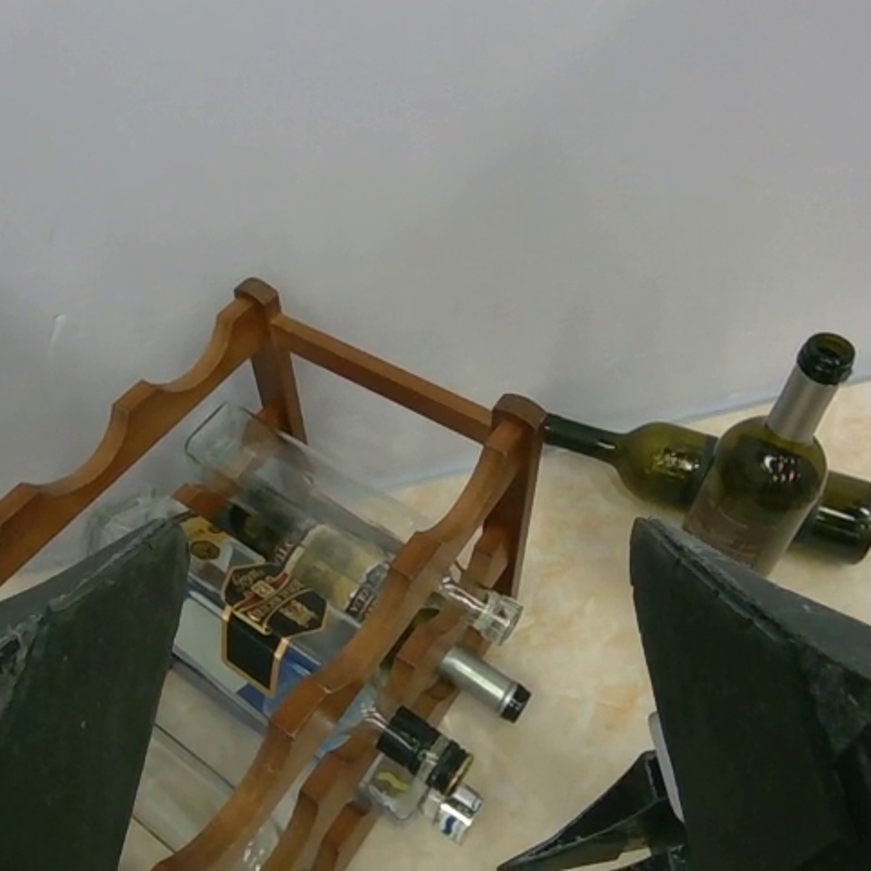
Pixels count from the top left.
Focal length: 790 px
Compared with the fingertips, the bottle at (757, 498) sits off to the side by 0.234 m to the right.
Measured left/right from the fingertips, the rack at (260, 336) sits 0.101 m to the left.
